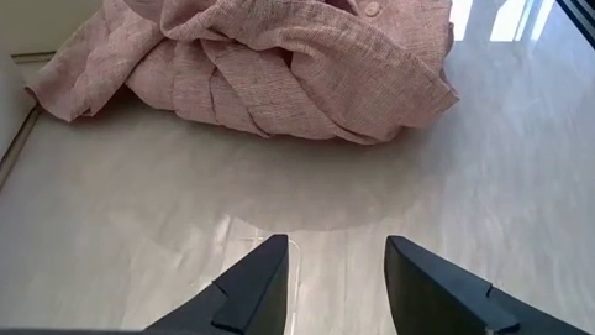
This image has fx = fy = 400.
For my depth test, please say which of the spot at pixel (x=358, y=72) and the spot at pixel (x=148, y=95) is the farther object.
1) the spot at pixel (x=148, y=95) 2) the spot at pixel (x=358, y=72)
1
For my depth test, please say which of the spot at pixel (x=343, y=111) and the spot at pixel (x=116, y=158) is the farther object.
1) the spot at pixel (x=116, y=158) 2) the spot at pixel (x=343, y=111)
1
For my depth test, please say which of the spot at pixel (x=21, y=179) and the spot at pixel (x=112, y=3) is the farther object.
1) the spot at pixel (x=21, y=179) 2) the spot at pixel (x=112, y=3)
2
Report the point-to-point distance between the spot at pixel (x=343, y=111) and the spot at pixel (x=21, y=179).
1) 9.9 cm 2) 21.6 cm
2
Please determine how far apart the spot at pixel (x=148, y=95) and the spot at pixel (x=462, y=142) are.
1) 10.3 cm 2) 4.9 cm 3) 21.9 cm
3
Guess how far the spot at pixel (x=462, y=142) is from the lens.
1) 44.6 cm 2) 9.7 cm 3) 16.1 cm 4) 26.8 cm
4
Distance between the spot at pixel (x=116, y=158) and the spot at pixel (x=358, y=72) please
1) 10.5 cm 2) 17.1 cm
2
